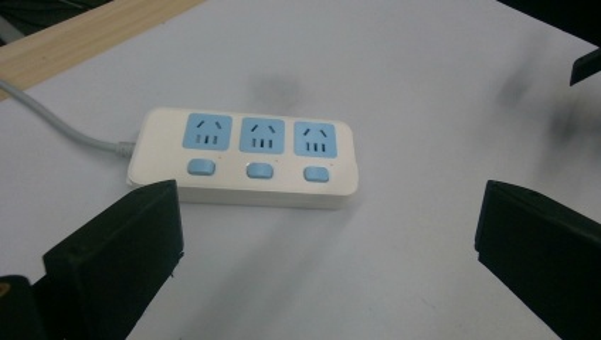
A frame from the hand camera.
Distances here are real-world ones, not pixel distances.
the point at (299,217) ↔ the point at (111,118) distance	18.6 cm
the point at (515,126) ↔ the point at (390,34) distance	17.9 cm
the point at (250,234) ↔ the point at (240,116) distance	9.4 cm
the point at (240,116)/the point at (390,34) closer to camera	the point at (240,116)
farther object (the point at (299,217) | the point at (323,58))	the point at (323,58)
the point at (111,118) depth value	26.8 cm
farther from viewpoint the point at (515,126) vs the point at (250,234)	the point at (515,126)
